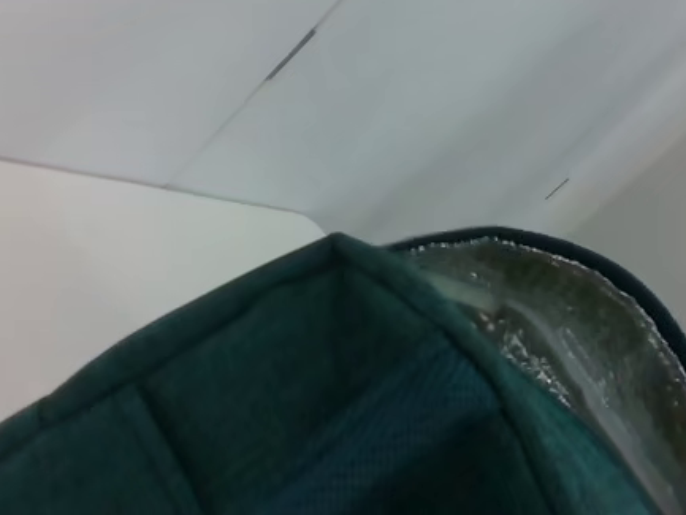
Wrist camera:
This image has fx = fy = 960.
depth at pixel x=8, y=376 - 16 inches
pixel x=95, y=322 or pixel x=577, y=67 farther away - Pixel x=577, y=67
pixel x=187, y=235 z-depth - 24 inches
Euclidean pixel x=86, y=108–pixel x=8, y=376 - 7 inches
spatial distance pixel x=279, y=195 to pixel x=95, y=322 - 12 inches
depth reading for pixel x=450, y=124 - 34 inches
